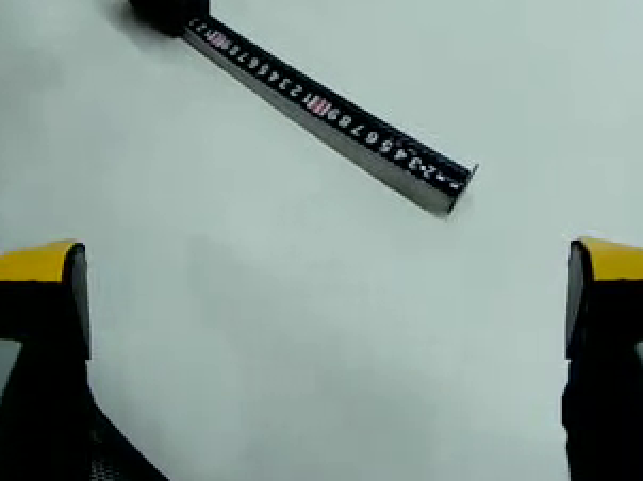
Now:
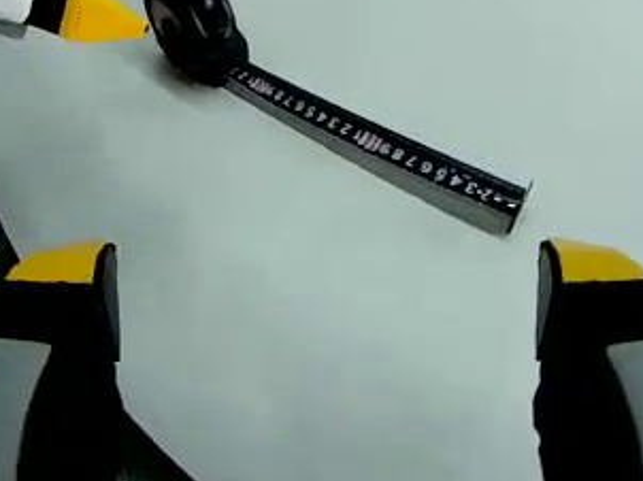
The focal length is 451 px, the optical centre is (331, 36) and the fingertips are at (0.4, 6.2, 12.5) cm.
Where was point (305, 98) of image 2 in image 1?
[259, 56]
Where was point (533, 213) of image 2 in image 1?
[474, 196]
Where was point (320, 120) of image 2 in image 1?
[272, 79]
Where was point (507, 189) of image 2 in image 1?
[451, 169]
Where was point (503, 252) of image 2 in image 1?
[445, 232]
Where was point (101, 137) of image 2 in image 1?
[62, 83]
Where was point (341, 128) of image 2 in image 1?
[292, 90]
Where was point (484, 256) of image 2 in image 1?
[426, 235]
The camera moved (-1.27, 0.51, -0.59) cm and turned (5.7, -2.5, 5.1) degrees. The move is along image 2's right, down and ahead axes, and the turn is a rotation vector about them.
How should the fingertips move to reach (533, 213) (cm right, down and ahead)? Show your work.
Same point in image 1: (474, 196)
Lens distortion: too large to triangulate
Depth ≈ 22.9 cm
Right of the camera ≈ 11.8 cm
Down from the camera ≈ 10.3 cm
Offset = (right, down, depth) - fingertips = (11.8, 10.3, 22.9) - (0.4, 6.2, 12.5) = (11.4, 4.1, 10.4) cm
Between the fingers? no
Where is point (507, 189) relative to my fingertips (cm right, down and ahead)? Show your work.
Same point in image 1: (451, 169)
Lens distortion: too large to triangulate
Depth ≈ 22.9 cm
Right of the camera ≈ 9.9 cm
Down from the camera ≈ 8.6 cm
Offset = (right, down, depth) - fingertips = (9.9, 8.6, 22.9) - (0.4, 6.2, 12.5) = (9.5, 2.4, 10.4) cm
Between the fingers? no
